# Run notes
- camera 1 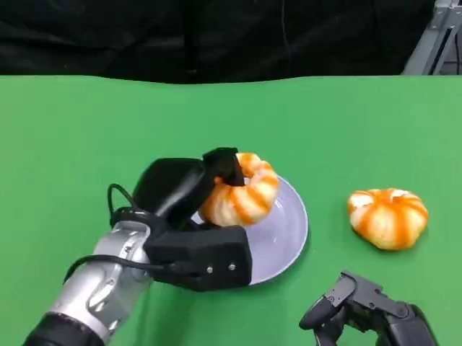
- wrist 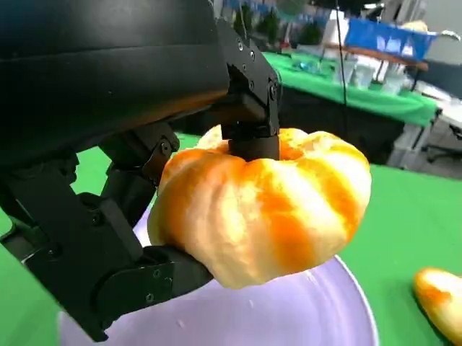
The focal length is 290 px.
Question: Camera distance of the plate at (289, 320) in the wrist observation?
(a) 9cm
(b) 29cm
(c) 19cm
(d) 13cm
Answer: c

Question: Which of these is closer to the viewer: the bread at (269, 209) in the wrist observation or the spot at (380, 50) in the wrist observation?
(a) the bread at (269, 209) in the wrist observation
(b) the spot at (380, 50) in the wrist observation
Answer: a

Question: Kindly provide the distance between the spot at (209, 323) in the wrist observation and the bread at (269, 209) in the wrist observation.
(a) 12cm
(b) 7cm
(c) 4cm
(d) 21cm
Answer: a

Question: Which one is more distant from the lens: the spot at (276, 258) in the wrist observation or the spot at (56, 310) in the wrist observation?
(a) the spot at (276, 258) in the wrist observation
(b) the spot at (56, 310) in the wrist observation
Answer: b

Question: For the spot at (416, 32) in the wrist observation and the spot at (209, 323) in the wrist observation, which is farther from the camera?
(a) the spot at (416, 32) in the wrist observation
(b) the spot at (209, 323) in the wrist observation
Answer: a

